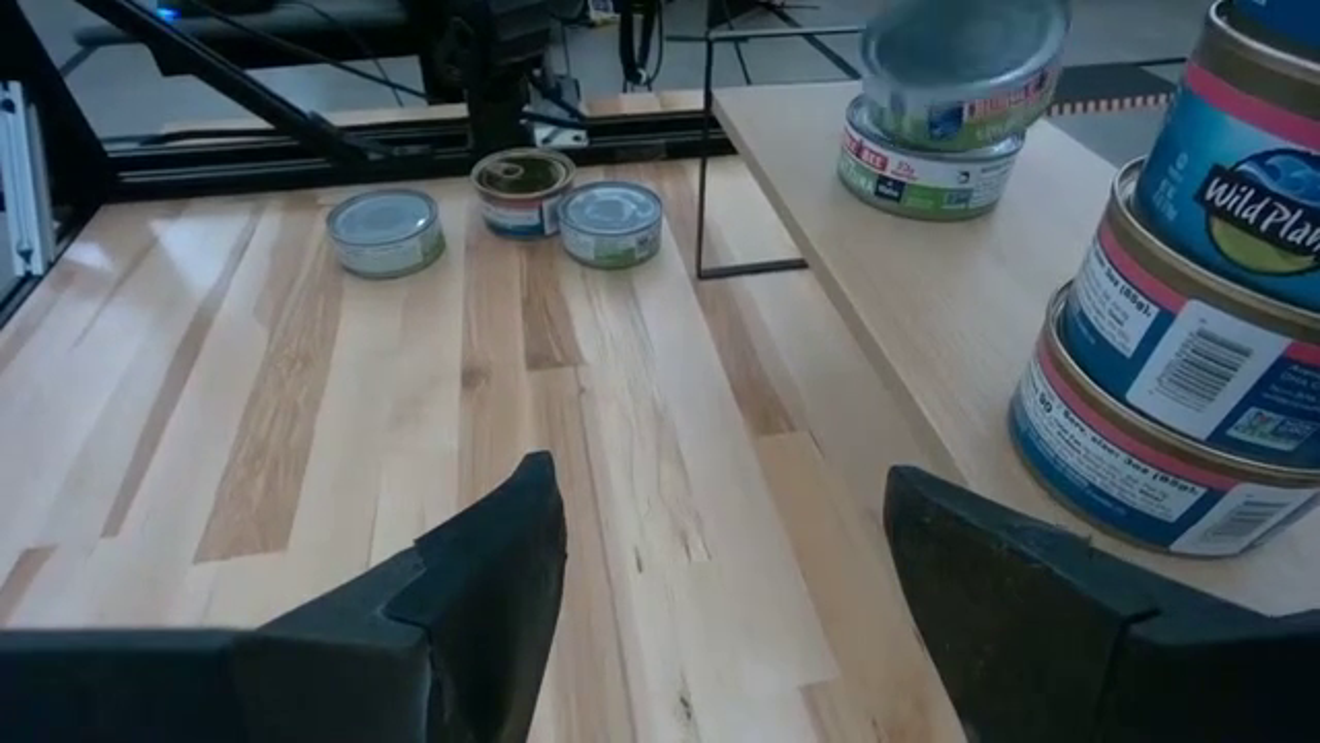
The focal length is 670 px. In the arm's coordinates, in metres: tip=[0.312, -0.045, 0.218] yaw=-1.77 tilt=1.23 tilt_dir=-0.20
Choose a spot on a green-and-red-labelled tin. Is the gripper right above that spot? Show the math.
Green-and-red-labelled tin: at (922, 164)
Spot straight below the gripper: below the image
Error right in the image ≈ 0.104 m
Error up in the image ≈ 0.226 m
Image right, in the arm's axes = (cos(yaw), sin(yaw)) = (cos(-1.77), sin(-1.77)) = (-0.198, -0.980)
Image up, in the arm's axes = (-sin(yaw), cos(yaw)) = (0.980, -0.198)
Move = error right × image right + error up × image up = 0.104 × (-0.198, -0.980) + 0.226 × (0.980, -0.198) = (0.201, -0.147) m
New position = tip + move = (0.312, -0.045) + (0.201, -0.147) = (0.513, -0.192) m
Length of the move = √(0.201² + (-0.147)²) = 0.249 m
Lined up (within 0.02 m)? 0.249 ≥ 0.02, so no
